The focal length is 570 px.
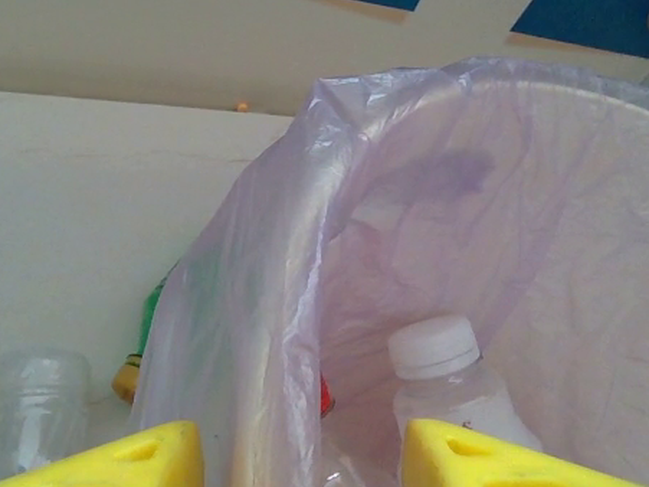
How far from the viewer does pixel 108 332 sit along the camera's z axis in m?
0.386

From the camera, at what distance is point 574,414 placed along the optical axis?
272 millimetres

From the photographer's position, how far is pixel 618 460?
262 millimetres

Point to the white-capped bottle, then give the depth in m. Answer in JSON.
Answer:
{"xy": [443, 355], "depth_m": 0.256}

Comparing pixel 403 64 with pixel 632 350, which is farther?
pixel 403 64

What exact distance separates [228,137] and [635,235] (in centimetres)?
39.5

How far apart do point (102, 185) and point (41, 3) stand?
15.1cm

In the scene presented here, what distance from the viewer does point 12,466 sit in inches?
11.01

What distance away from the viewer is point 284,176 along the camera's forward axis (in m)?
0.125

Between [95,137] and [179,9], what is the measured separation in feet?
0.430

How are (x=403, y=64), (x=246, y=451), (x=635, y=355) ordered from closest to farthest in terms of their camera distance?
(x=246, y=451) < (x=635, y=355) < (x=403, y=64)

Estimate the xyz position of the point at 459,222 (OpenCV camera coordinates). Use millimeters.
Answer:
(51, -8, 217)

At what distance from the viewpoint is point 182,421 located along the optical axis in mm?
88

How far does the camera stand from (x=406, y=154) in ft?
0.567

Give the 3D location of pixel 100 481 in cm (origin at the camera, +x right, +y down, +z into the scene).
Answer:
(-2.8, 3.0, 6.9)

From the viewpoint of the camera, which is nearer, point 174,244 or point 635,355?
point 635,355

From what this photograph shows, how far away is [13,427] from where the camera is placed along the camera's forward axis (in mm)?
290

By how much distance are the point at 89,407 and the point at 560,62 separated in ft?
2.028
